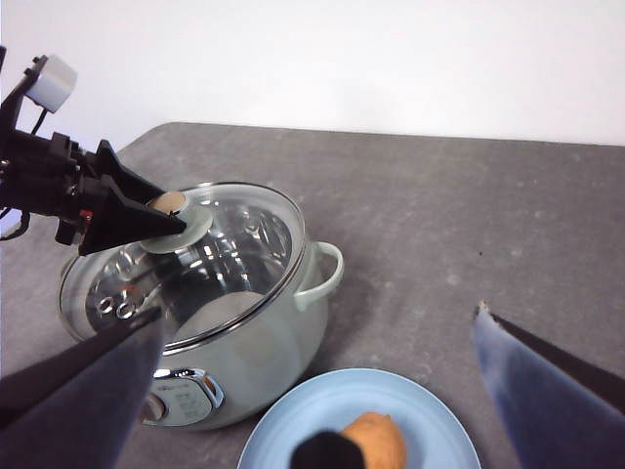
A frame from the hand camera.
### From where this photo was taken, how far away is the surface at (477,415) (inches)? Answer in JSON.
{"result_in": 15.7}

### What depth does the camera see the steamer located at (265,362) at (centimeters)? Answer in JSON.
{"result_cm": 38.8}

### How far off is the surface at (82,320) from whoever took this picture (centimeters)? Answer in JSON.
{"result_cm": 40.0}

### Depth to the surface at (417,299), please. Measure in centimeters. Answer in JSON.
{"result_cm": 51.3}

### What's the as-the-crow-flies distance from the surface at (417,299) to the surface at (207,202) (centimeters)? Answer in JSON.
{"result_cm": 26.8}

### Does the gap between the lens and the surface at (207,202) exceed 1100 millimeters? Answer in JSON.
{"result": false}

